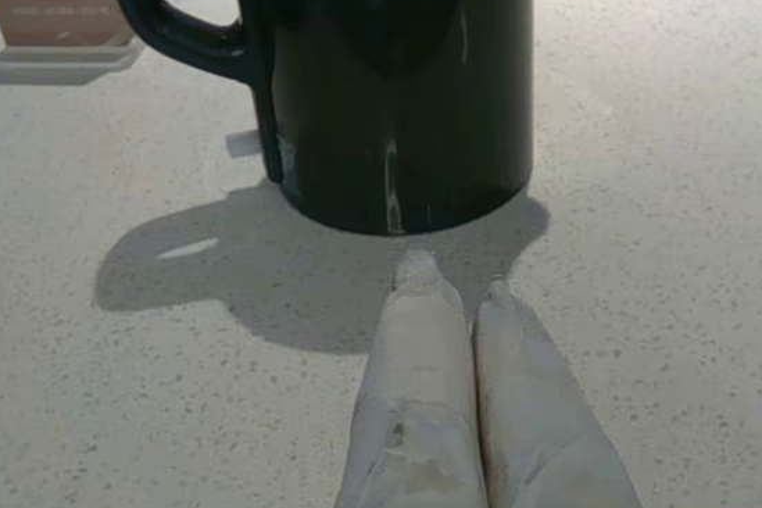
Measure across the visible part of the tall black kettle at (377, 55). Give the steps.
True span ~ 16.9 cm
Edges: (165, 55), (530, 55)
Span in pixels = 530 - 165 = 365 px
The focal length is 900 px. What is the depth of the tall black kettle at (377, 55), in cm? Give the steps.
Distance = focal length * true span / span in pixels = 900 * 16.9 / 365 = 41.7 cm
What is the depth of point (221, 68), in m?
0.421
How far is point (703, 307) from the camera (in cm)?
39.4
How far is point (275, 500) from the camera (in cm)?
33.4
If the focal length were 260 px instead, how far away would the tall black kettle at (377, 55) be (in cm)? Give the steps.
Distance = focal length * true span / span in pixels = 260 * 16.9 / 365 = 12.0 cm
